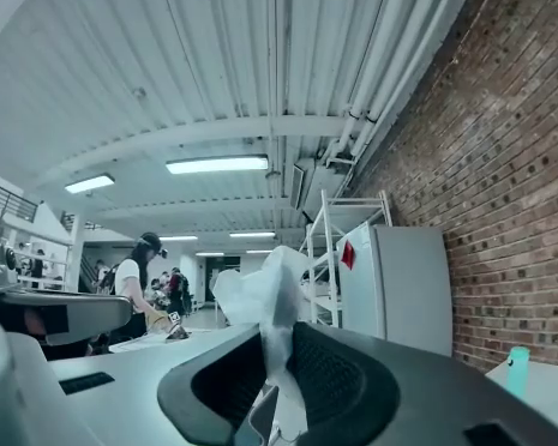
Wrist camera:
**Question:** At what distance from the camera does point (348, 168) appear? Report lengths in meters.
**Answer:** 2.115 meters.

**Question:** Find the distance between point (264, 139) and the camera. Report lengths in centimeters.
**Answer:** Its depth is about 211.5 centimeters.

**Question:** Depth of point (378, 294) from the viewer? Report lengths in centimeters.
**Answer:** It's about 76.4 centimeters away.

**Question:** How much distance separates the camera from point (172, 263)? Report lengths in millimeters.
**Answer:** 3985 millimeters from the camera.

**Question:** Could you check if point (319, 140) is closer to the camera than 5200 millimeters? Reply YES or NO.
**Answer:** YES.

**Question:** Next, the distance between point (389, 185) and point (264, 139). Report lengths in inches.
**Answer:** Approximately 58.7 inches.

